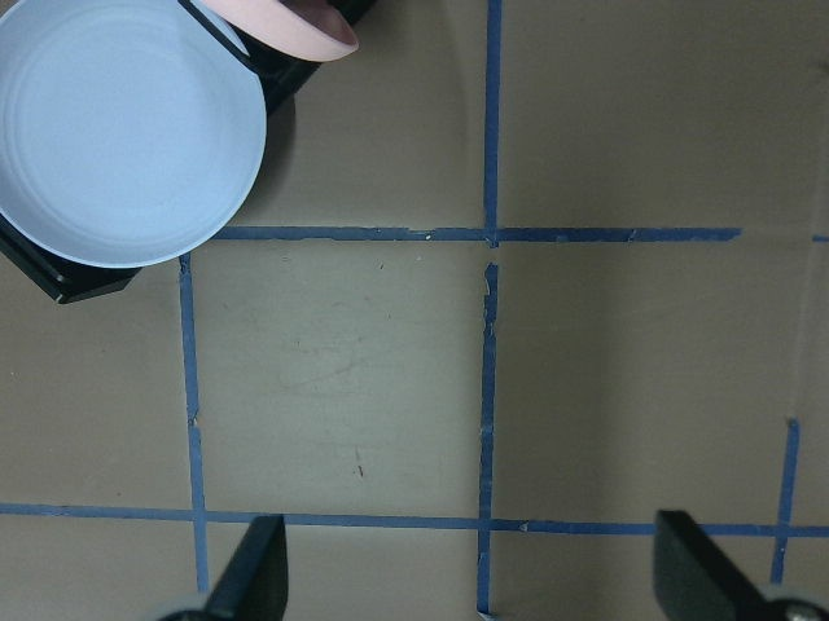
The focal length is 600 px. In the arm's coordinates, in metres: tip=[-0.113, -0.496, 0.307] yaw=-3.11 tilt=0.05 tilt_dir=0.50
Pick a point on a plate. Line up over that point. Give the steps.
Plate: pixel (134, 119)
Where the gripper would land: (453, 332)
Error right in the picture: about -0.235 m
Error up in the picture: about 0.165 m
Picture right, in the arm's axes = (cos(yaw), sin(yaw)) = (cos(-3.11), sin(-3.11)) = (-1.000, -0.032)
Picture up, in the arm's axes = (-sin(yaw), cos(yaw)) = (0.032, -1.000)
Move = error right * picture right + error up * picture up = -0.235 * (-1.000, -0.032) + 0.165 * (0.032, -1.000) = (0.240, -0.157) m
Goal = tip + move = (-0.113, -0.496) + (0.240, -0.157) = (0.127, -0.653) m
Distance to move = sqrt(0.240^2 + (-0.157)^2) = 0.287 m
Lined up before moving (within 0.02 m)? 0.287 >= 0.02, so no
